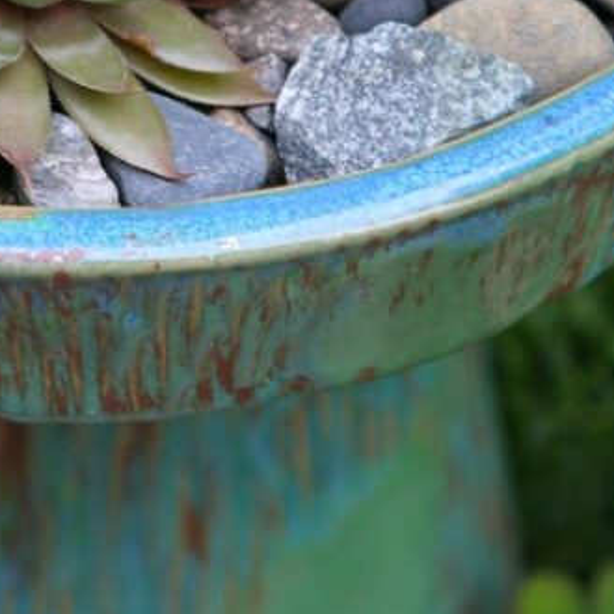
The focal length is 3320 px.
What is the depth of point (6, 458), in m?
0.671
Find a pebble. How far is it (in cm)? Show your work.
Location: (387, 99)
Edge pixels: (276, 123), (521, 69)
Apparent span = √((521 - 276)² + (123 - 69)²) = 251 px
Real span ≈ 4.3 cm
Distance = focal length · real span / apparent span = 3320 · 4.3 / 251 = 56.9 cm
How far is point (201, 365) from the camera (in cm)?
55.4
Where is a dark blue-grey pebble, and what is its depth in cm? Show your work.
Location: (194, 160)
Edge pixels: (110, 177), (265, 147)
Apparent span = √((265 - 110)² + (177 - 147)²) = 158 px
Real span ≈ 2.7 cm
Distance = focal length · real span / apparent span = 3320 · 2.7 / 158 = 56.7 cm
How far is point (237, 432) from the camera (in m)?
0.673
